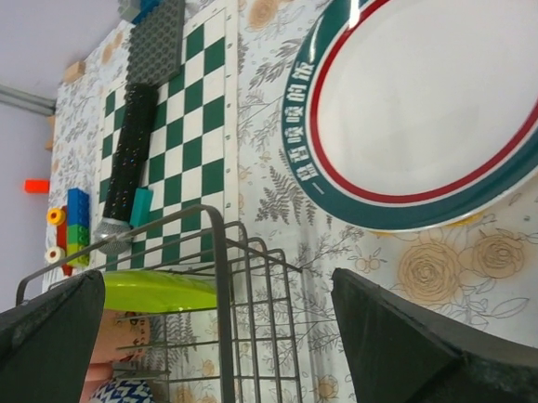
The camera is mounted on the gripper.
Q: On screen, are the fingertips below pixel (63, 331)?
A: no
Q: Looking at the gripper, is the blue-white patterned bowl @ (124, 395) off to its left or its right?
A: left
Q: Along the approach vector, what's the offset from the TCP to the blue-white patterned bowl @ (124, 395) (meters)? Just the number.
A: 0.054
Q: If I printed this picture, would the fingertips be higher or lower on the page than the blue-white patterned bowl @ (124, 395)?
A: higher
